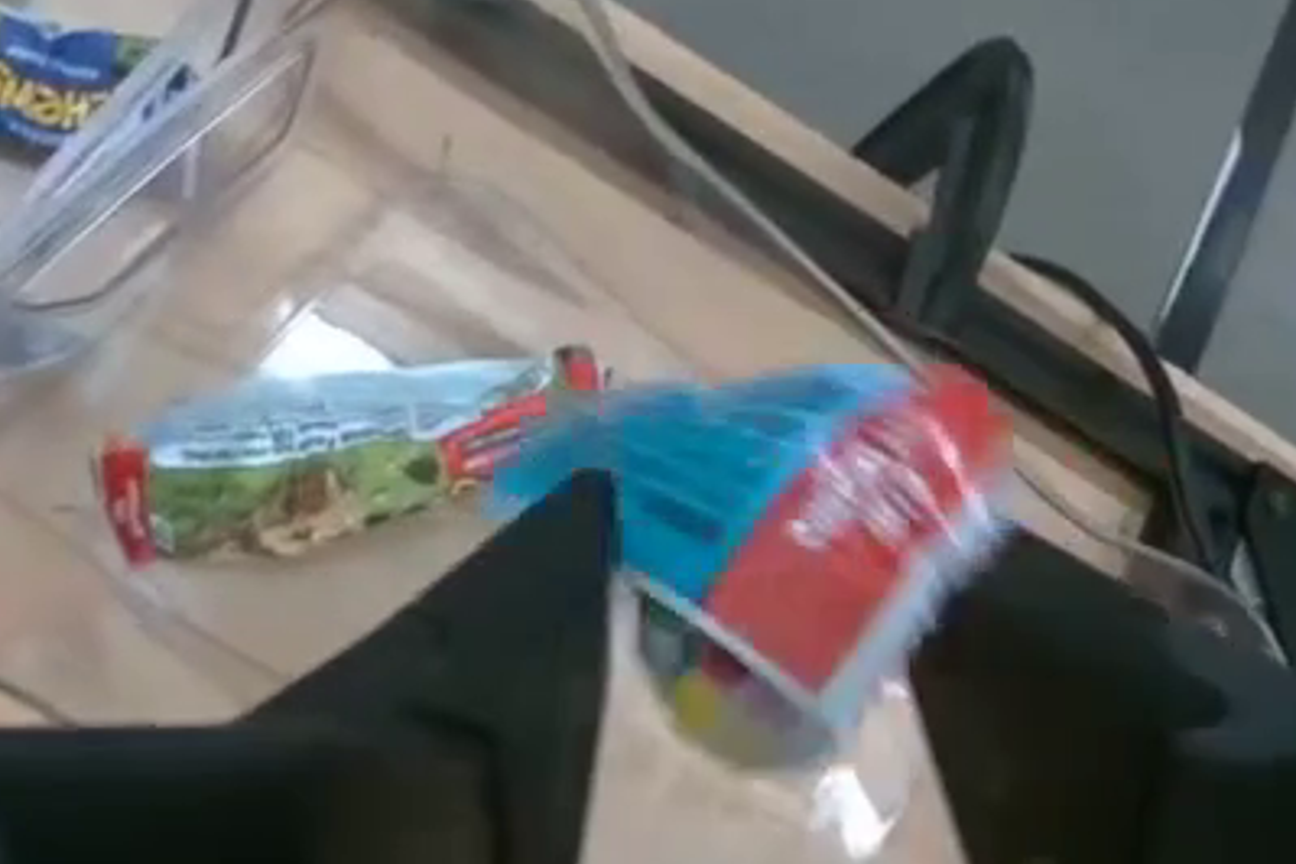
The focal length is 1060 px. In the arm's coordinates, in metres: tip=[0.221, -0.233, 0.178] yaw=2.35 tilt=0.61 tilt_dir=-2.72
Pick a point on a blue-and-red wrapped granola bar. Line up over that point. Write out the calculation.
Blue-and-red wrapped granola bar: at (823, 514)
Spot straight below the gripper: (756, 510)
Error right in the picture ≈ 0.000 m
Error up in the picture ≈ -0.001 m
Picture right, in the arm's axes = (cos(yaw), sin(yaw)) = (cos(2.35), sin(2.35)) = (-0.703, 0.711)
Picture up, in the arm's axes = (-sin(yaw), cos(yaw)) = (-0.711, -0.703)
Move = error right × picture right + error up × picture up = 0.000 × (-0.703, 0.711) + (-0.001) × (-0.711, -0.703) = (0.001, 0.001) m
New position = tip + move = (0.221, -0.233) + (0.001, 0.001) = (0.222, -0.232) m
Distance to move = √(0.001² + 0.001²) = 0.001 m
Lined up before the move (within 0.02 m)? 0.001 < 0.02, so yes
